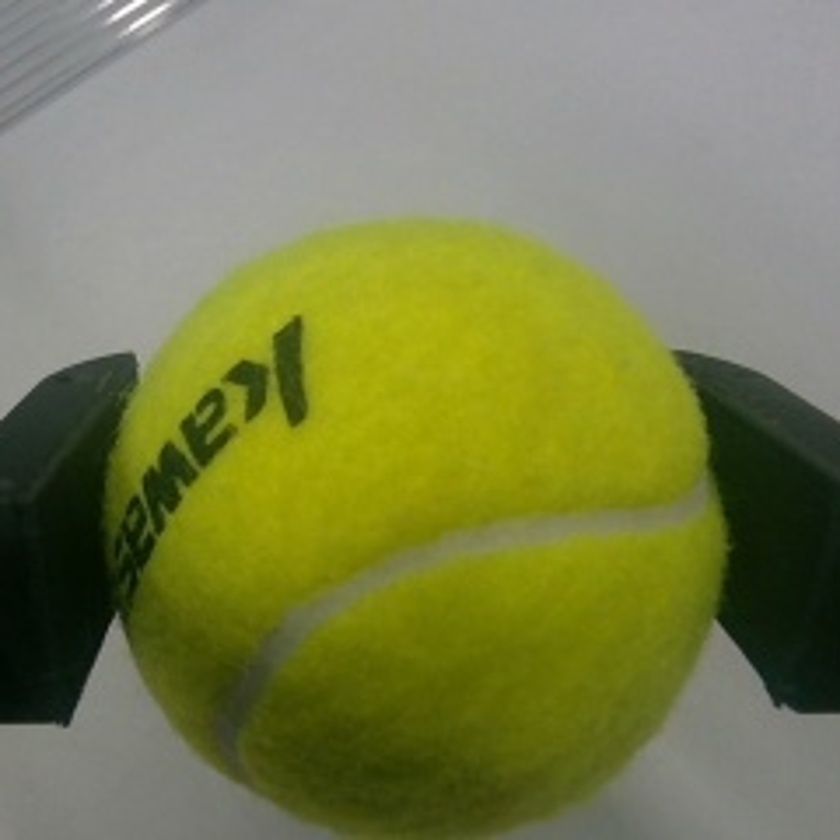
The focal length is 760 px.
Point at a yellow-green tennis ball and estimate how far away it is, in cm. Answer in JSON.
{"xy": [418, 533], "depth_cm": 6.1}
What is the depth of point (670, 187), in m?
0.216
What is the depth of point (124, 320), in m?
0.231
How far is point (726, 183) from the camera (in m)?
0.213
